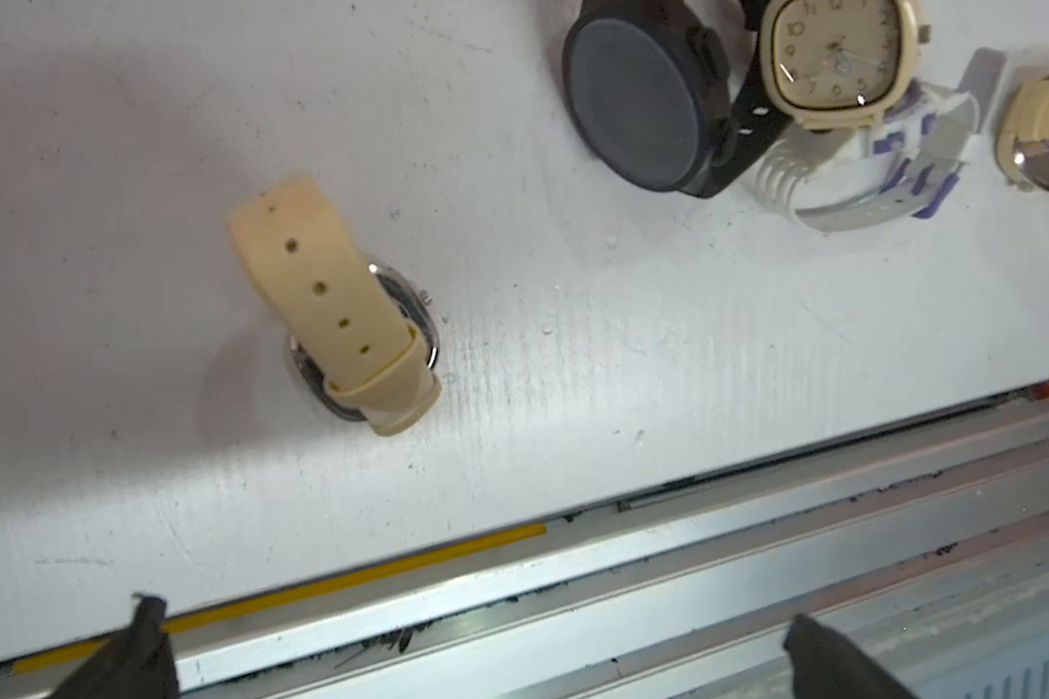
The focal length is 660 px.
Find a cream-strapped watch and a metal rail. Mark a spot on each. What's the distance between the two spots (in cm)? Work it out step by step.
Cream-strapped watch: pixel (332, 314), depth ≈ 9.7 cm
Metal rail: pixel (647, 527), depth ≈ 20.5 cm
Gap in the image plane ≈ 10.0 cm
Depth gap = 20.5 - 9.7 = 10.8 cm
Straight-line distance = √(gap in the image plane² + depth gap²) = √(10.0² + 10.8²) = 14.7 cm
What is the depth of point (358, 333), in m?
0.100
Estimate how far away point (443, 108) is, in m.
0.166
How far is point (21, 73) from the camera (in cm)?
13.8
